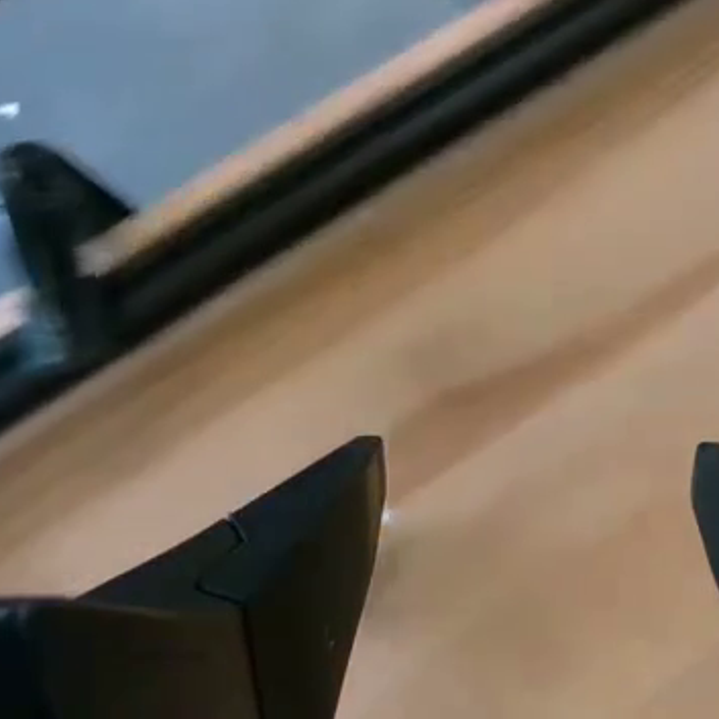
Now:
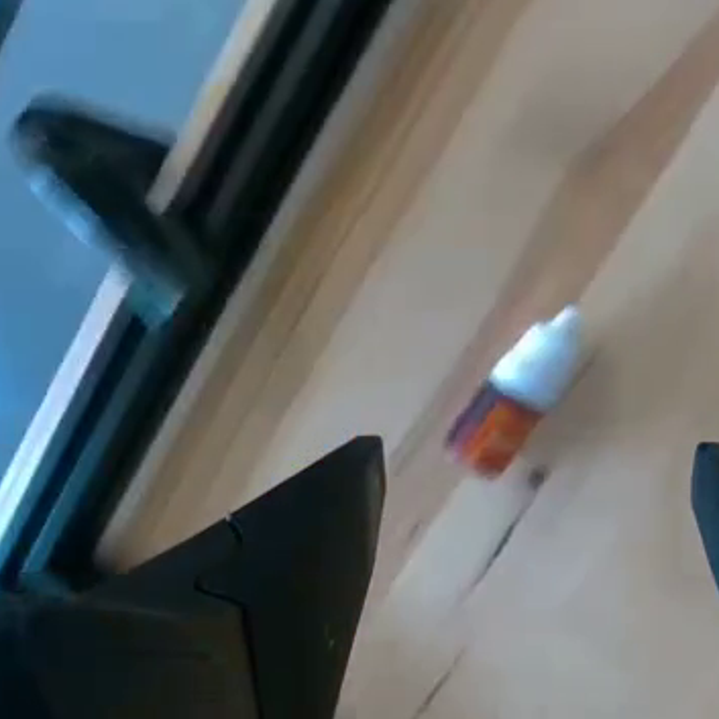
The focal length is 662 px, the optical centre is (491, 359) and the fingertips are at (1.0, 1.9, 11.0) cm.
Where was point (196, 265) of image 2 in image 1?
[93, 337]
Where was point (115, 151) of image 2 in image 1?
[75, 201]
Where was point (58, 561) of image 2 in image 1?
out of view
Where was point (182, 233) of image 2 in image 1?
[96, 303]
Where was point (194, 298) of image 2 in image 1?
[69, 364]
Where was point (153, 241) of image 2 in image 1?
[61, 298]
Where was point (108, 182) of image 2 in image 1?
[50, 221]
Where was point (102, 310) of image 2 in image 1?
out of view
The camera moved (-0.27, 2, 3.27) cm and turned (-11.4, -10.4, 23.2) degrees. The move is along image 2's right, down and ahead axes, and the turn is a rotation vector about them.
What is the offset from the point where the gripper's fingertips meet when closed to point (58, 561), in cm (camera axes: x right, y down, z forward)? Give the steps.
In image 1: out of view, so can't triangulate
Estimated depth ≈ 22.3 cm
Right of the camera ≈ -14.8 cm
Down from the camera ≈ 6.9 cm
Offset = (right, down, depth) - fingertips = (-14.8, 6.9, 22.3) - (1.0, 1.9, 11.0) = (-15.8, 5.0, 11.3) cm
Between the fingers? no
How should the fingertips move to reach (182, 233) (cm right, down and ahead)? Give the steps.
In image 1: (96, 303)
Lens distortion: small
Corrected for the turn = (96, 303) rotated by (11.4, 10.4, -23.2) degrees = (222, 309)
Disparity in y = 309 - 233 = 76 px
Pixels from centre = 309 - 359 = -50 px
Depth = (focal length × move down - pixels from centre × move ahead) / disparity = (662 × 2 - (-50) × 3.27) / 76 = (1324 - (-163.5)) / 76 = 1487.5 / 76 = 19.6 cm
Right of the camera = (x - centre x) × depth / focal length = (182 - 491) × 19.6 / 662 = -9.1 cm
Down from the camera = (y - centre y) × depth / focal length = (233 - 359) × 19.6 / 662 = -3.7 cm
Offset = (right, down, depth) - fingertips = (-9.1, -3.7, 19.6) - (1.0, 1.9, 11.0) = (-10.1, -5.6, 8.6) cm
Between the fingers? no
